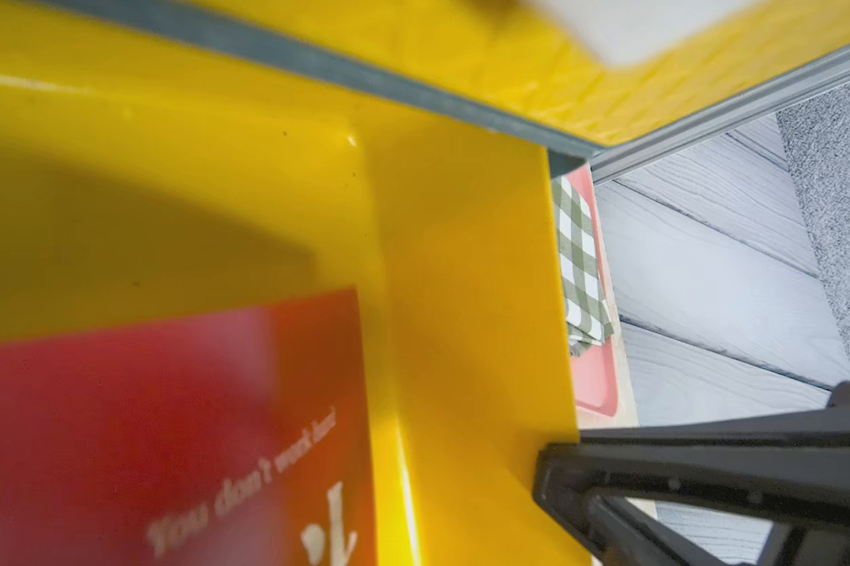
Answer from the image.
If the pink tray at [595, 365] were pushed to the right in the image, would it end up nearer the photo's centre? No
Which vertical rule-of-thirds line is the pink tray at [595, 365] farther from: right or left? Left
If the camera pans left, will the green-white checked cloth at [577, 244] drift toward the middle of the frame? No
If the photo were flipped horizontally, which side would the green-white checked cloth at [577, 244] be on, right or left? Left
